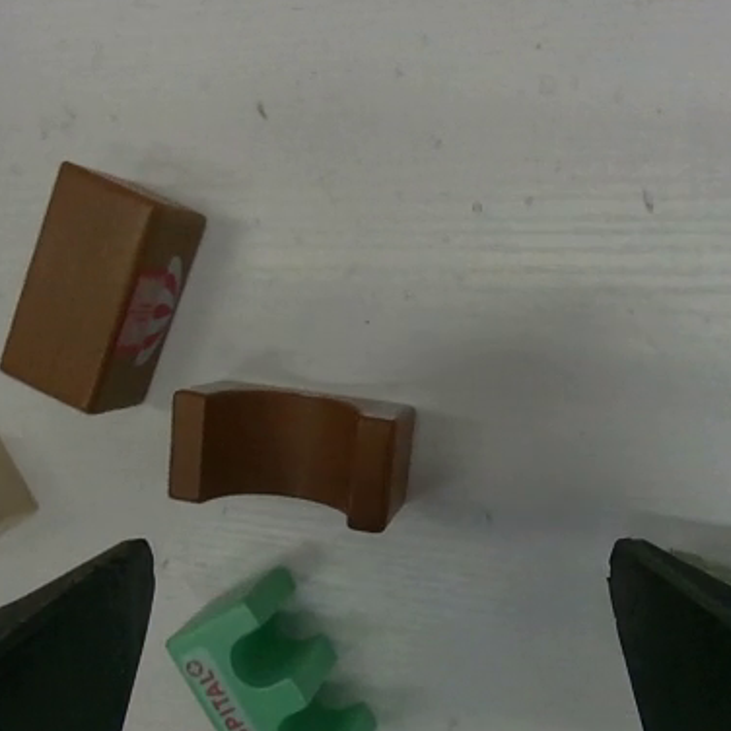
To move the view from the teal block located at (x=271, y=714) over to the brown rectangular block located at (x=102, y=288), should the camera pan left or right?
Left
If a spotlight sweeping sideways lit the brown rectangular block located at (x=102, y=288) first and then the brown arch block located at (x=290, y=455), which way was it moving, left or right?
Right
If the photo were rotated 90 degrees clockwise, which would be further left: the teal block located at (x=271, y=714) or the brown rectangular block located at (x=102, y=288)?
The teal block
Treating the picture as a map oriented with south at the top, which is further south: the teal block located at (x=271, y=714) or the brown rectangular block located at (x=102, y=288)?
The brown rectangular block
